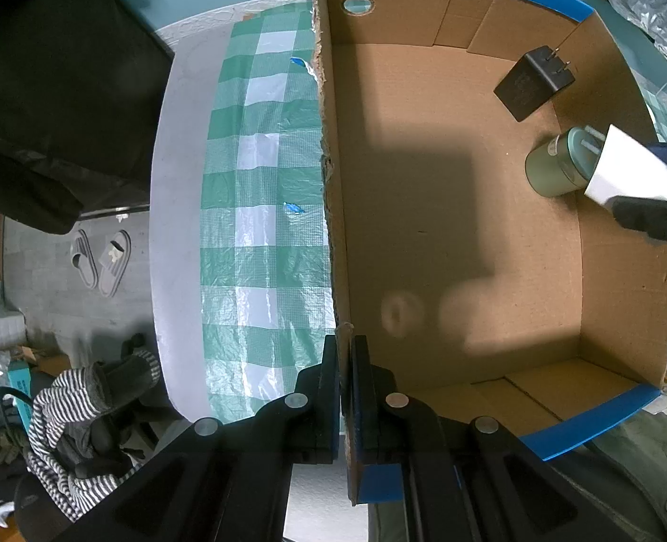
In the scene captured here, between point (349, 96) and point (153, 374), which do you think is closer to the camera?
point (349, 96)

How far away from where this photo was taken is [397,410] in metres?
0.07

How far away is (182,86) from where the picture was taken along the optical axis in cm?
20.8

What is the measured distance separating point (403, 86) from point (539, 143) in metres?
0.13

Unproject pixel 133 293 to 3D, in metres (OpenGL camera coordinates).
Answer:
(-0.793, -0.091, -0.951)

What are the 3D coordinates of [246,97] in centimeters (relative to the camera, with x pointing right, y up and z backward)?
(-7.4, 14.5, -20.5)

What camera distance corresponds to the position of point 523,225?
0.644ft

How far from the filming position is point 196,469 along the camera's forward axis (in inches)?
2.02

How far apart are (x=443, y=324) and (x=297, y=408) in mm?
155

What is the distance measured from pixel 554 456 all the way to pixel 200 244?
0.886ft

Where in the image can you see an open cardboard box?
(438,20)

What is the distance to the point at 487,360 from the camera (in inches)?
7.88

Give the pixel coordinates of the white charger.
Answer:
(628, 171)

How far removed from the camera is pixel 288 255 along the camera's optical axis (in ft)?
0.68

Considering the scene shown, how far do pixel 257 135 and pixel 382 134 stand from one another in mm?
97

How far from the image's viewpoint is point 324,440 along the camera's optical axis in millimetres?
69

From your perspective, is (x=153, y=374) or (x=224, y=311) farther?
(x=153, y=374)

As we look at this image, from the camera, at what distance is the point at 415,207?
0.20m
